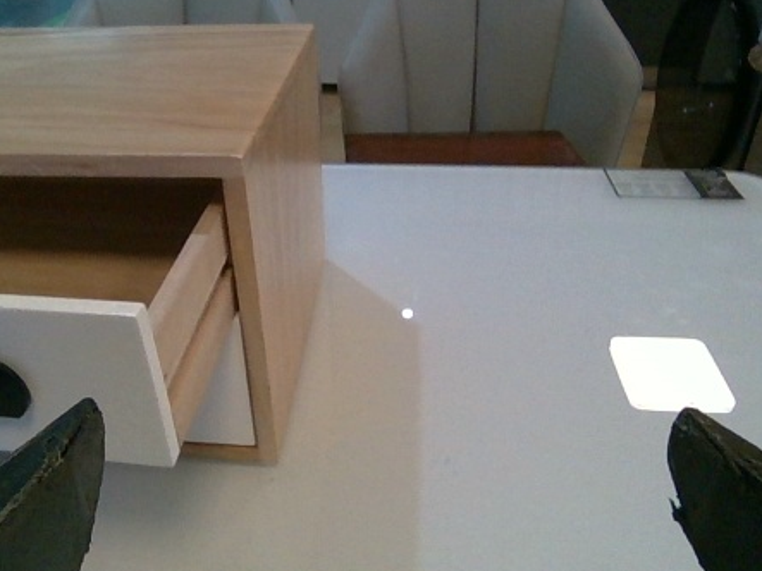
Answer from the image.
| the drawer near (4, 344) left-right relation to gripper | left |
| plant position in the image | not in the image |
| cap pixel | no cap in view |
